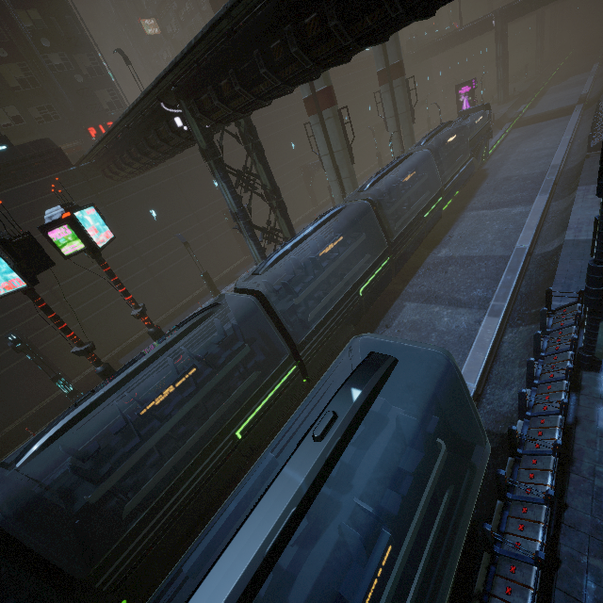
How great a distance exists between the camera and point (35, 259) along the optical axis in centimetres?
959

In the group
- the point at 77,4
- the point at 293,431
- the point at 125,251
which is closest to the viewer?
the point at 293,431

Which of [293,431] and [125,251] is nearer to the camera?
[293,431]

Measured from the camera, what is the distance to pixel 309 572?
4840 mm

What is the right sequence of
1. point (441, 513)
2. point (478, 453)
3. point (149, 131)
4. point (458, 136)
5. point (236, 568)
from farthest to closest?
point (458, 136), point (149, 131), point (478, 453), point (441, 513), point (236, 568)

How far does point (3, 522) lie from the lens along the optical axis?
6301mm

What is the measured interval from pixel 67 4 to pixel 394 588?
4528 cm

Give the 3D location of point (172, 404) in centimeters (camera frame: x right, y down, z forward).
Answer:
(-420, 337, 985)

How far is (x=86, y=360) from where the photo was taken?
2192 cm

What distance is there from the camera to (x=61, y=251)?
1020 cm

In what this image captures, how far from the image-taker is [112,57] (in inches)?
2712

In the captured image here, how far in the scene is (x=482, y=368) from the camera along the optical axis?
1080 cm

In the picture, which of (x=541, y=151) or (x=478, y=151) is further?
(x=541, y=151)

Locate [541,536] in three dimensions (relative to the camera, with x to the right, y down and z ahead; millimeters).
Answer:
(4763, 4669, 5988)

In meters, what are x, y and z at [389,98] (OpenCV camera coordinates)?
(7.62, -17.55, 26.06)

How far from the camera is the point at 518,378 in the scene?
1023 cm

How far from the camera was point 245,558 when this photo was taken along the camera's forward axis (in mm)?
3445

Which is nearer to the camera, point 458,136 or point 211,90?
point 211,90

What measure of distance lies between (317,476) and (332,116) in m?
20.8

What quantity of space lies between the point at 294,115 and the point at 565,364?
3479 cm

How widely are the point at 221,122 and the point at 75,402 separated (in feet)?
37.3

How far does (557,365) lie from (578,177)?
1807 centimetres

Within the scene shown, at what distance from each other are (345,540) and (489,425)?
7.59 meters
